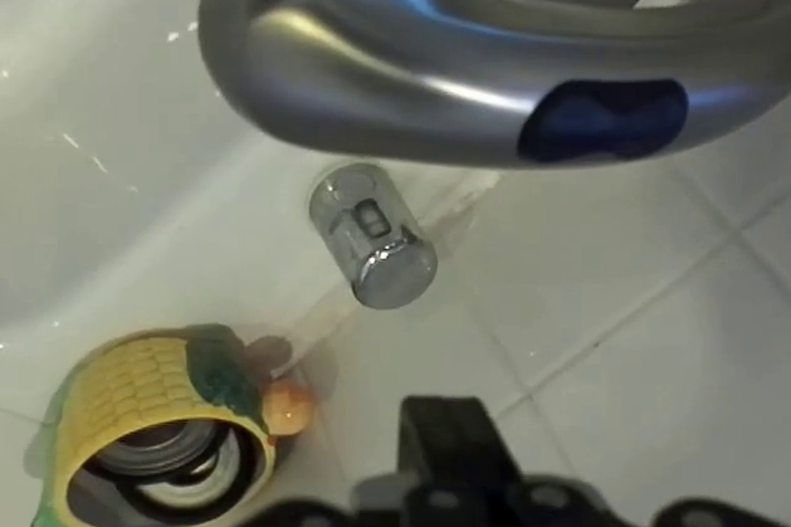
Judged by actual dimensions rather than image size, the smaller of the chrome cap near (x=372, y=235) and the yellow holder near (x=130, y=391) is the chrome cap.
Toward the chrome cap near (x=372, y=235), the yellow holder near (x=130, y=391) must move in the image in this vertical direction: up.
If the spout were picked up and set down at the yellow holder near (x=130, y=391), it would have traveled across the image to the left.
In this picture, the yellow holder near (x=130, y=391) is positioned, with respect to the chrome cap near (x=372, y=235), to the left.
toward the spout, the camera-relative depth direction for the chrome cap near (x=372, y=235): closer
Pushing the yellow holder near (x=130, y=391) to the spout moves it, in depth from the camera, closer
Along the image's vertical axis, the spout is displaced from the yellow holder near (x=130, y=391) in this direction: up.
